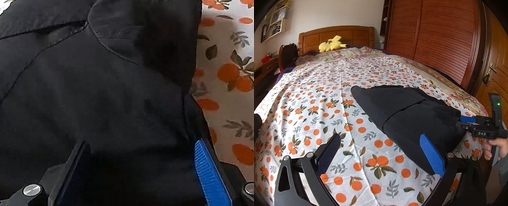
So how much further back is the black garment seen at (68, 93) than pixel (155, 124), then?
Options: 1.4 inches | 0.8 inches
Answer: 0.8 inches
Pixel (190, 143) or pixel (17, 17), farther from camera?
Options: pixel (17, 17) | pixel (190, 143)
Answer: pixel (17, 17)
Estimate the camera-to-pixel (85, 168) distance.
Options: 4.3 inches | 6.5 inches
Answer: 4.3 inches
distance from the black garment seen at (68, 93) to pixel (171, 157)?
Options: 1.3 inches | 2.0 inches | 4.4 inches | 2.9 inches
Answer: 2.9 inches
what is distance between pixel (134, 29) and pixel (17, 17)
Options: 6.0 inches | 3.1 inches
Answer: 6.0 inches
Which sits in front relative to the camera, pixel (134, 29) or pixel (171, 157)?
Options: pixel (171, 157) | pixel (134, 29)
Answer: pixel (171, 157)
